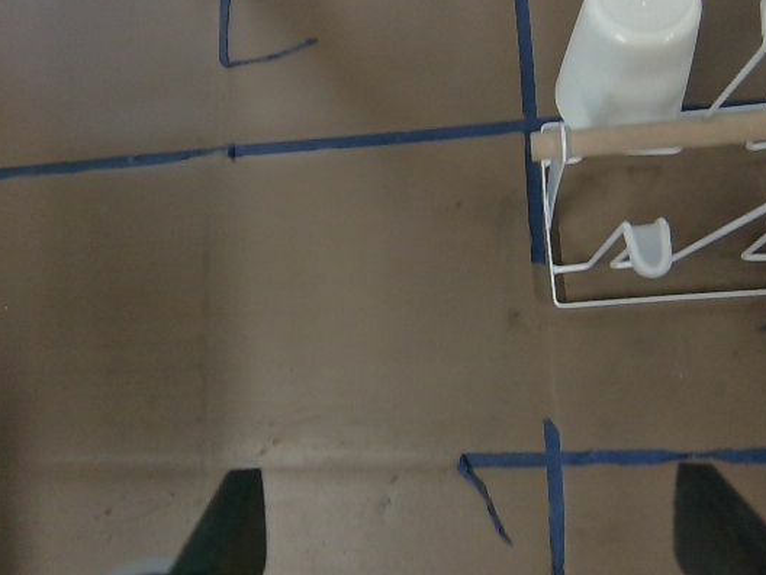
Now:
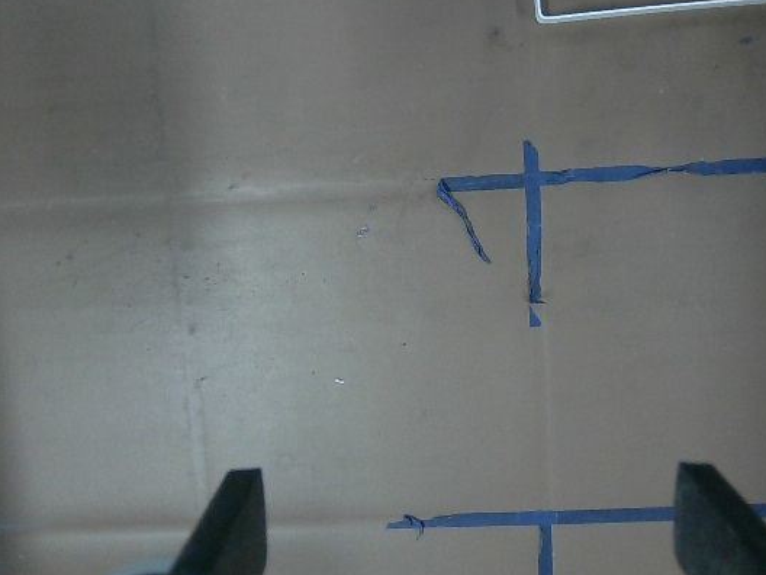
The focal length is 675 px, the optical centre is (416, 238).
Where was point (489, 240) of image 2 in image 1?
[511, 521]
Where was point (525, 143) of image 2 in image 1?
[546, 421]
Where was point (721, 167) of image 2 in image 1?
[750, 456]
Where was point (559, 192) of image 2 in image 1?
[581, 473]
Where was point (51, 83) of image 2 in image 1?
[114, 347]
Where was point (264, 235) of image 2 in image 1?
[289, 503]
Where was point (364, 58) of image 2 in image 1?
[392, 334]
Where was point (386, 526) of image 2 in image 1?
out of view
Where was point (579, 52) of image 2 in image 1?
[596, 335]
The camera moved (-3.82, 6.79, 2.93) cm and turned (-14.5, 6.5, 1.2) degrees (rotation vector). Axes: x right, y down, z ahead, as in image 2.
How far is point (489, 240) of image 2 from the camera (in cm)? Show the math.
Match in image 1: (511, 521)
Lens distortion: small
With the camera's turn undone = (511, 521) rotated by (14.5, -6.5, -1.2) degrees = (433, 333)
Disparity in y = 333 - 240 = 93 px
Pixels from centre = 333 - 238 = 95 px
Depth = (focal length * move down - pixels from centre * move ahead) / disparity = (675 * 6.79 - 95 * 2.93) / 93 = (4583.25 - 278.35) / 93 = 4304.9 / 93 = 46.3 cm
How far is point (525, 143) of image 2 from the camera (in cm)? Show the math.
Match in image 1: (546, 421)
Lens distortion: small
With the camera's turn undone = (546, 421) rotated by (14.5, -6.5, -1.2) degrees = (466, 243)
Disparity in y = 243 - 143 = 100 px
Pixels from centre = 243 - 238 = 5 px
Depth = (focal length * move down - pixels from centre * move ahead) / disparity = (675 * 6.79 - 5 * 2.93) / 100 = (4583.25 - 14.65) / 100 = 4568.6 / 100 = 45.7 cm
